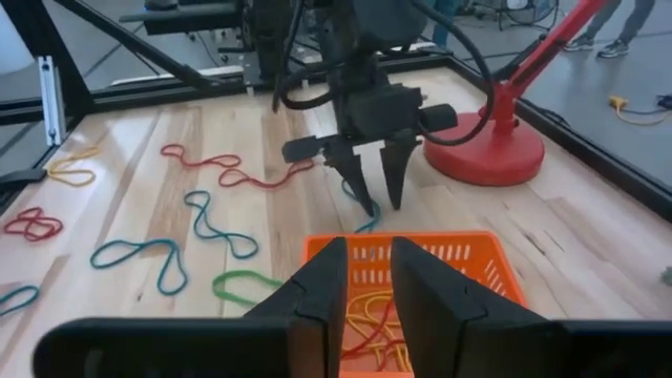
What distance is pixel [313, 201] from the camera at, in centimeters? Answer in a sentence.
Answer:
Seen from the camera, pixel [313, 201] lies at a depth of 40.3 centimeters.
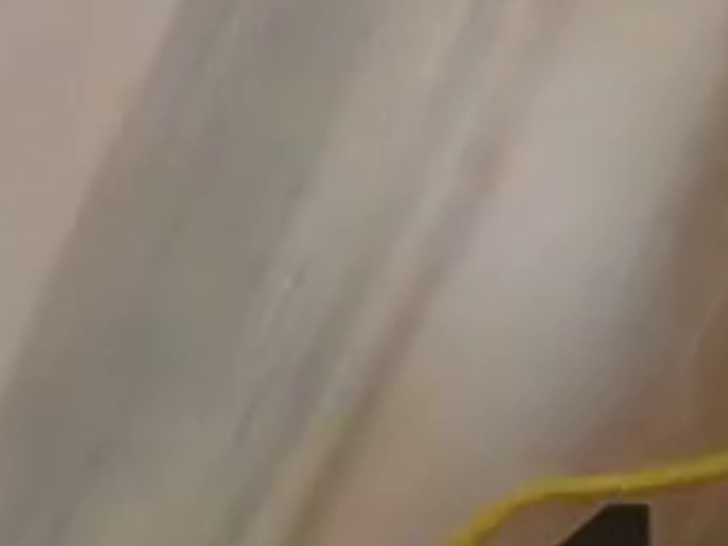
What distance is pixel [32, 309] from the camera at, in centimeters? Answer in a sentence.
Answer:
Seen from the camera, pixel [32, 309] lies at a depth of 14.4 centimeters.
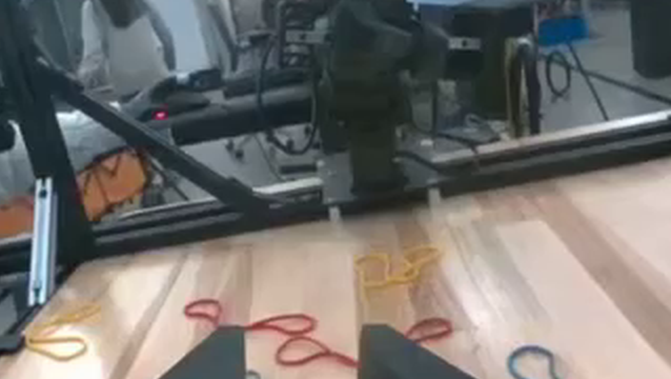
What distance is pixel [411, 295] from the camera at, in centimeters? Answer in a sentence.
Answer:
Seen from the camera, pixel [411, 295] lies at a depth of 55.1 centimeters.
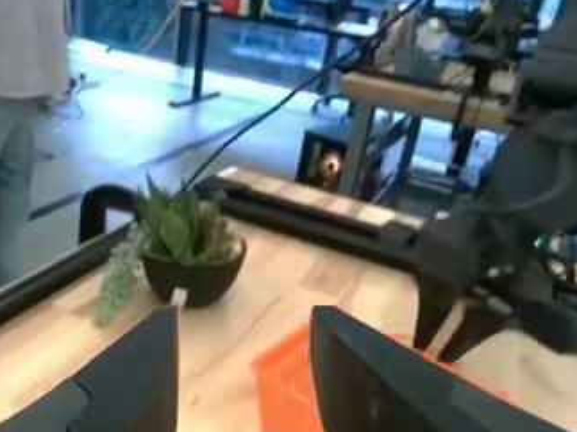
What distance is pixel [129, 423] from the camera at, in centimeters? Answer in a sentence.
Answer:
Seen from the camera, pixel [129, 423] lies at a depth of 6.1 centimeters.
